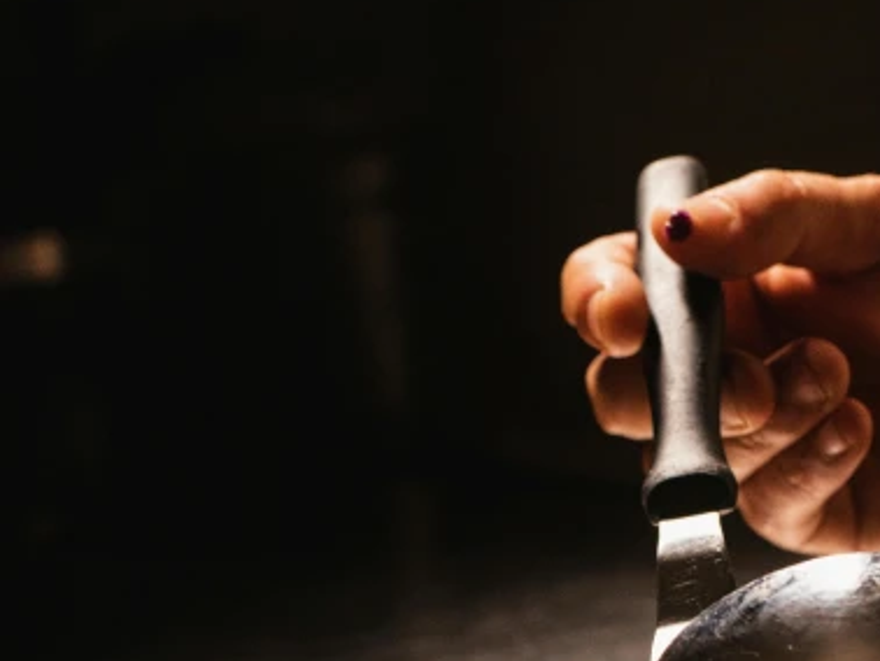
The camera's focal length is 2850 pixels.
the surface at (832,301) depth estimate: 0.78 metres
deeper of the surface at (680,580) and the surface at (788,408): the surface at (788,408)
lens-to-black handle at pixel (680,359) distance: 0.67 metres
estimated depth of the surface at (608,303): 0.70 metres
